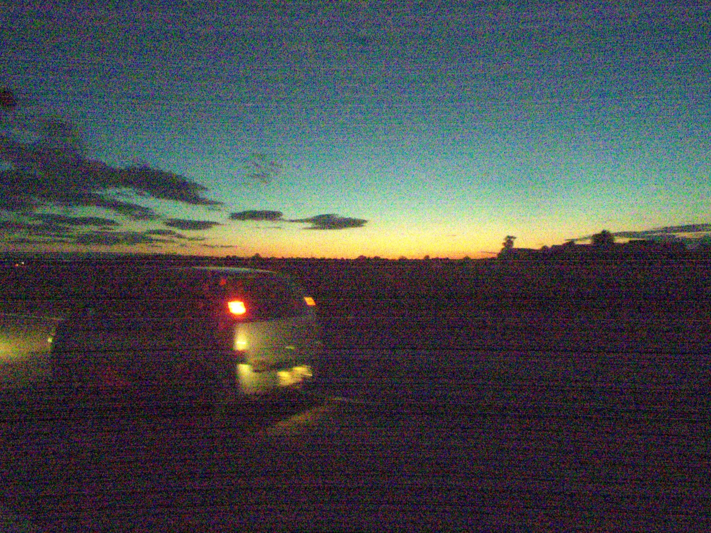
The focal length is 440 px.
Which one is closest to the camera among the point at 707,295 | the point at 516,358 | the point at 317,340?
the point at 317,340

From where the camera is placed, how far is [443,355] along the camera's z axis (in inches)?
338

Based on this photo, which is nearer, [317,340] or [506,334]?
[317,340]

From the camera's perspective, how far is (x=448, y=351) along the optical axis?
9.17 metres

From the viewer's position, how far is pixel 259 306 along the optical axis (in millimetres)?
4300

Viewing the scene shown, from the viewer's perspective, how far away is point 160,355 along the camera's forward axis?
15.0ft

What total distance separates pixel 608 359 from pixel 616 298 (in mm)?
7902

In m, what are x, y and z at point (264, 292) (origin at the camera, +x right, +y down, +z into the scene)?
(-0.88, 0.25, 4.17)

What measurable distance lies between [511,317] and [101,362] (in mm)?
11095

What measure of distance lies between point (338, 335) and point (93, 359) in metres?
3.41

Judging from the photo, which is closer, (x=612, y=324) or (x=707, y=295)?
(x=612, y=324)

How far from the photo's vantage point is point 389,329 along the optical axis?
1291 centimetres

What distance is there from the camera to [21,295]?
27.4 metres

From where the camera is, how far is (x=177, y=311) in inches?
201

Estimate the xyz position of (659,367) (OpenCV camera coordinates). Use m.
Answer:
(5.15, 1.66, 7.65)

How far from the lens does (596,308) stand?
1279cm

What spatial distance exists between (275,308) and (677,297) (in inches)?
513

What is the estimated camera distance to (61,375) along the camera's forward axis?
6.57 meters

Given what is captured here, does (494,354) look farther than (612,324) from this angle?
No

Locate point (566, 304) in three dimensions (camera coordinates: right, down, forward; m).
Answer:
(7.44, 1.29, 15.80)

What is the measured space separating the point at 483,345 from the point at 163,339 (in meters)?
7.36

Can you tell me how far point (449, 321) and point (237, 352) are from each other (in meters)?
9.72

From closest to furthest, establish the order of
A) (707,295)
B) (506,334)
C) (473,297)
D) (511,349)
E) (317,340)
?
(317,340) → (511,349) → (506,334) → (707,295) → (473,297)
